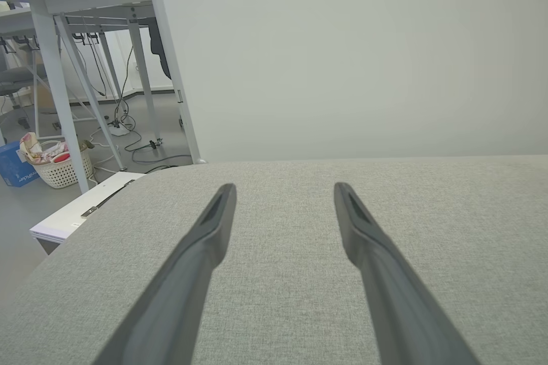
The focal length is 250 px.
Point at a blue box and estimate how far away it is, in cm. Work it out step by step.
Pixel: (9, 169)
Edge pixels: (2, 146), (25, 184)
Span in the image = sqrt((25 - 2)^2 + (184 - 146)^2) = 44 px
Actual span: about 21.6 cm
Distance from the camera = focal length * actual span / span in the image = 250 * 21.6 / 44 = 122.7 cm
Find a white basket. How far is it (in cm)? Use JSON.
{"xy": [65, 169], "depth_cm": 115.4}
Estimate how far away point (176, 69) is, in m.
0.643
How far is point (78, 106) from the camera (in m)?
2.509
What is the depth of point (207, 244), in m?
0.075
